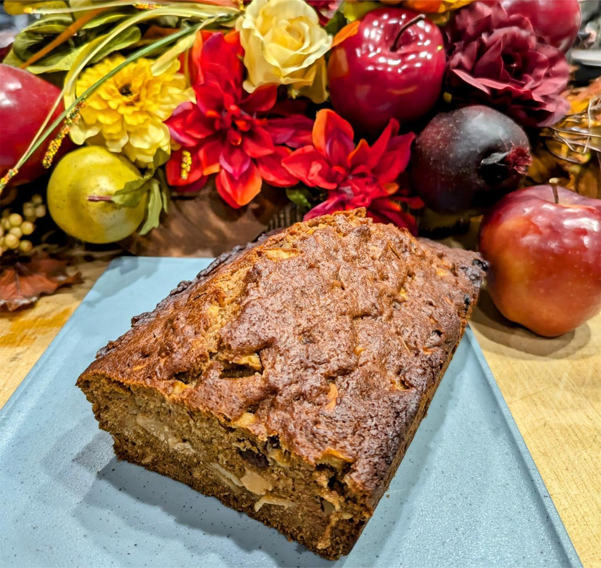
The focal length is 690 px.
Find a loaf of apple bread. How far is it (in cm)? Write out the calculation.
Pixel: (291, 372)
Edge pixels: (119, 456), (483, 273)
Size in the image = √((483 - 119)² + (456 - 273)²) = 407 px
Physical size ≈ 18.9 cm
Depth = focal length · physical size / size in the image = 690 · 18.9 / 407 = 32.0 cm
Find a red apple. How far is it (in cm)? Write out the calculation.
Pixel: (387, 69)
Edge pixels: (345, 117), (430, 22)
Size in the image = √((430 - 345)² + (117 - 22)²) = 127 px
Physical size ≈ 7.5 cm
Depth = focal length · physical size / size in the image = 690 · 7.5 / 127 = 40.7 cm
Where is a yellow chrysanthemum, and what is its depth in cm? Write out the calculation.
Pixel: (129, 107)
Edge pixels: (71, 136), (184, 81)
Size in the image = √((184 - 71)² + (136 - 81)²) = 126 px
Physical size ≈ 7.6 cm
Depth = focal length · physical size / size in the image = 690 · 7.6 / 126 = 41.6 cm
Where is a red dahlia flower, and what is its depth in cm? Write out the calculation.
Pixel: (230, 127)
Edge pixels: (207, 32), (247, 203)
Size in the image = √((247 - 207)² + (203 - 32)²) = 176 px
Physical size ≈ 11.1 cm
Depth = focal length · physical size / size in the image = 690 · 11.1 / 176 = 43.5 cm
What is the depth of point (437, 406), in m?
0.366
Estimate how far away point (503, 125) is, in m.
0.411
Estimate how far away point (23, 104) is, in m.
0.400
